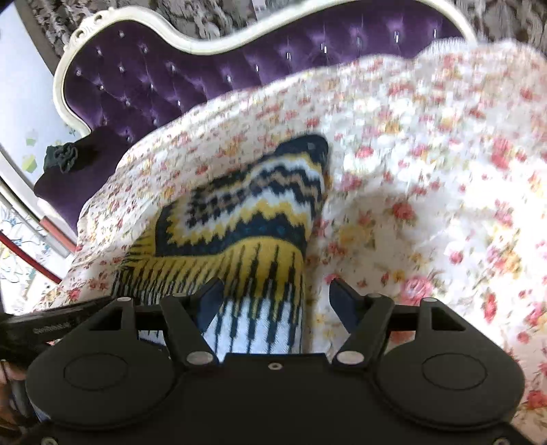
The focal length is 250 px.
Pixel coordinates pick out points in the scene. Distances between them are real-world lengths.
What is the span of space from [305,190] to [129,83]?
2.406ft

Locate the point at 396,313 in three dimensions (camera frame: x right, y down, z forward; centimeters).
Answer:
(4.4, 3.1, 8.3)

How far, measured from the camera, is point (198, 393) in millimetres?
45

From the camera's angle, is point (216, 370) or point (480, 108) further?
point (480, 108)

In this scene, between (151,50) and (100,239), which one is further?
(151,50)

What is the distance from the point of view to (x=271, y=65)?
0.54 metres

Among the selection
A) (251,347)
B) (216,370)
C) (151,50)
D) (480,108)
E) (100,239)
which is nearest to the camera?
(216,370)

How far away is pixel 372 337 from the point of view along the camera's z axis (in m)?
0.07

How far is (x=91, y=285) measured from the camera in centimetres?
28.2

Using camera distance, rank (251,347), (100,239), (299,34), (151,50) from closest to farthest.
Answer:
(251,347)
(100,239)
(299,34)
(151,50)

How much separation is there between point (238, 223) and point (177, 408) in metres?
0.19

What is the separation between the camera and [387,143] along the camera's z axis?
0.26 metres

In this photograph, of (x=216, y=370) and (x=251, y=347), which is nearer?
(x=216, y=370)

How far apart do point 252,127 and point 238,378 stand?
0.39 m

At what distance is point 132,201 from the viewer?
0.41 metres

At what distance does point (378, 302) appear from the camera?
87 mm

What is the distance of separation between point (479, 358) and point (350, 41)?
0.60 metres

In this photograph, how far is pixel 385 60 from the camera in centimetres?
41.1

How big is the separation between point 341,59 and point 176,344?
1.973ft

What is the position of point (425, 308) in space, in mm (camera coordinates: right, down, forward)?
(53, 29, 78)

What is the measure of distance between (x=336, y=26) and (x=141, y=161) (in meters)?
0.54

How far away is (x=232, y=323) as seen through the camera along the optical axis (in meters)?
0.16

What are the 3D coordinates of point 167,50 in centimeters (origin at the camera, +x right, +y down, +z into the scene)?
(-32.6, -52.7, 56.6)
